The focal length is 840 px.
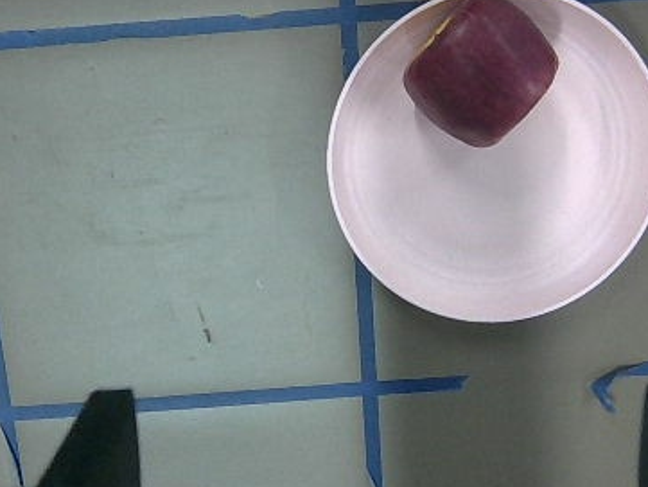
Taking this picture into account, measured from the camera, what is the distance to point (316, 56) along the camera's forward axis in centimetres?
49.2

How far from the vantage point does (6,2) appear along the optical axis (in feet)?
1.584

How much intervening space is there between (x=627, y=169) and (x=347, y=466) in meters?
0.259

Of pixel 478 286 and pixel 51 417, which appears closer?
pixel 478 286

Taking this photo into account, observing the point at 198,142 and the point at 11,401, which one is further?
the point at 11,401

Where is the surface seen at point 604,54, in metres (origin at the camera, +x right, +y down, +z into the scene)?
(0.159, -0.107, 0.473)

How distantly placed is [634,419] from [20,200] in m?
0.413

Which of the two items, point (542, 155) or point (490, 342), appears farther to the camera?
point (490, 342)

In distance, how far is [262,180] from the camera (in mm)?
511

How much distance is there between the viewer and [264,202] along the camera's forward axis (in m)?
0.514

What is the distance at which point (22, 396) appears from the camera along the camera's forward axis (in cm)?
54.6

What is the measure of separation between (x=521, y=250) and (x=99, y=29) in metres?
0.285

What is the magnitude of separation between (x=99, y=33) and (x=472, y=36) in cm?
21.9

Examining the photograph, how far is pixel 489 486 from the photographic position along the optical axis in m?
0.563

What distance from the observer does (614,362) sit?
54.1cm

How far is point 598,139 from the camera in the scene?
49.8 cm

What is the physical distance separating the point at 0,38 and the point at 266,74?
0.515 feet

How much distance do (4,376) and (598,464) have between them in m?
0.390

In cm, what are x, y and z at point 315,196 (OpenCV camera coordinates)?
(-0.5, -2.9, 51.4)

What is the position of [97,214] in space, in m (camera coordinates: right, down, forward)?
(-0.139, -0.018, 0.516)

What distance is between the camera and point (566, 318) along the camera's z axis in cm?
53.3
